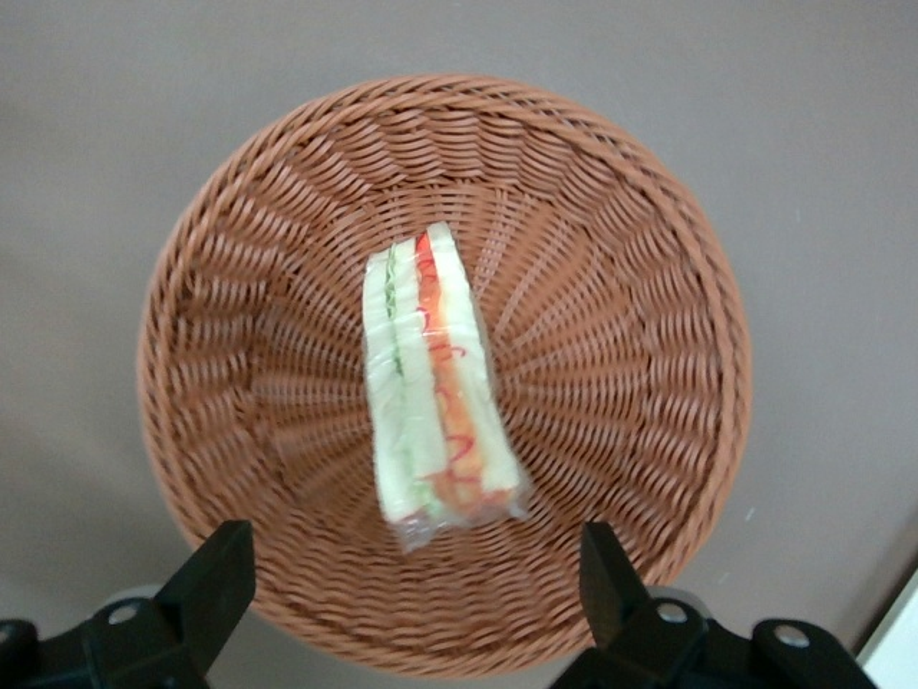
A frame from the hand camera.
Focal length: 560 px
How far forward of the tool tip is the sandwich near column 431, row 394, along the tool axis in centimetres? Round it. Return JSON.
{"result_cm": 5}
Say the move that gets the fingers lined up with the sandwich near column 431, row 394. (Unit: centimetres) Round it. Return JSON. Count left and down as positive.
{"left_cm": 0, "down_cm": -3}
